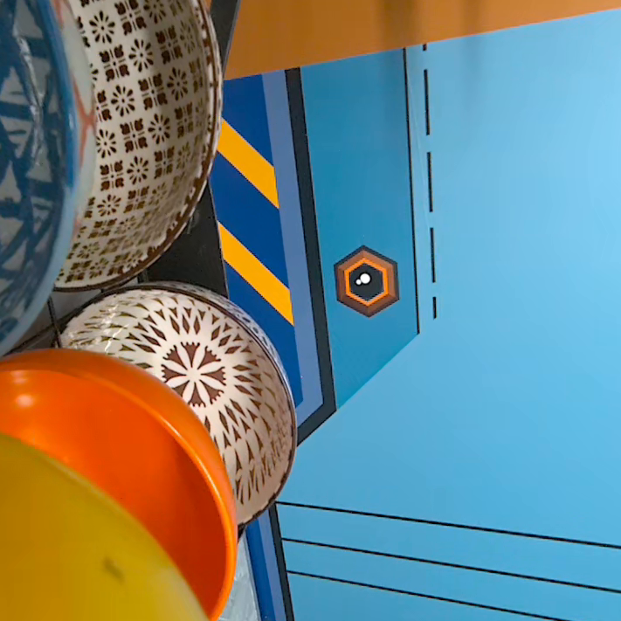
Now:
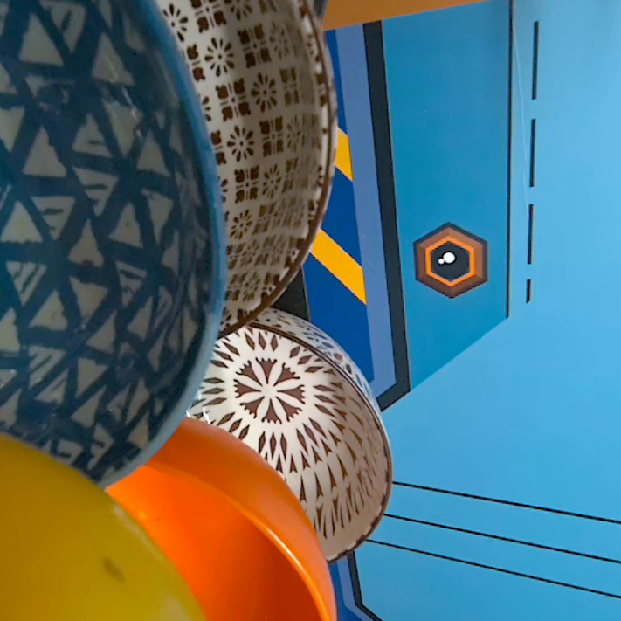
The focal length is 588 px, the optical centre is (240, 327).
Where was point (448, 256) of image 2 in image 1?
[364, 277]
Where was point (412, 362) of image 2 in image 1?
[337, 381]
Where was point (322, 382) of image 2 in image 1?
[240, 361]
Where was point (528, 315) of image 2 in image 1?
[438, 333]
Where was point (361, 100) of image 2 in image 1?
[284, 135]
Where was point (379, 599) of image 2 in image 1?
out of view
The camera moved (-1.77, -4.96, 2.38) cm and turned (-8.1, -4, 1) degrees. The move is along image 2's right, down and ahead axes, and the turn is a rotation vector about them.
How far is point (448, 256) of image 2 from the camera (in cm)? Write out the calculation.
Same point in image 1: (364, 277)
Lens distortion: small
With the camera's turn undone = (364, 277) rotated by (8.1, 4, -1) degrees = (409, 187)
Parallax in y = 187 − 256 = -69 px
Pixels from centre = 187 − 327 = -140 px
Depth = (focal length × move down − pixels from centre × move ahead) / parallax = (588 × (-4.96) − (-140) × 2.38) / (-69) = (-2916.48 − (-333.2)) / (-69) = -2583.28 / (-69) = 37.4 cm
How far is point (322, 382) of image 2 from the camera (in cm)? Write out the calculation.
Same point in image 1: (240, 361)
Lens distortion: small
With the camera's turn undone = (240, 361) rotated by (8.1, 4, -1) degrees = (281, 277)
Parallax in y = 277 − 382 = -105 px
Pixels from centre = 277 − 327 = -50 px
Depth = (focal length × move down − pixels from centre × move ahead) / parallax = (588 × (-4.96) − (-50) × 2.38) / (-105) = (-2916.48 − (-119)) / (-105) = -2797.48 / (-105) = 26.6 cm
